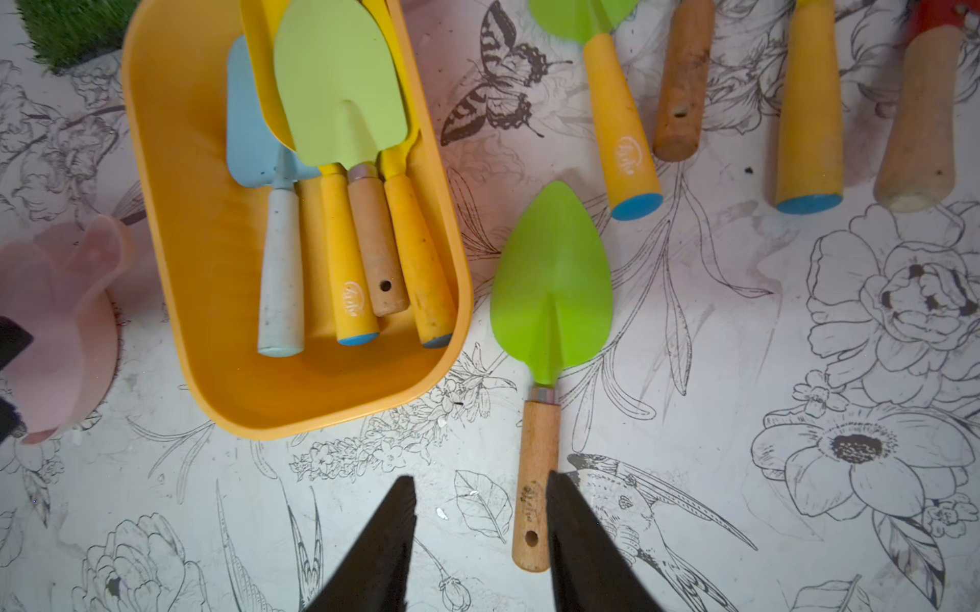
* **the shovel at (553, 283) depth (from camera):** 21.0cm
* **TCP lateral offset to the shovel at (553, 283):** right: 4.2cm
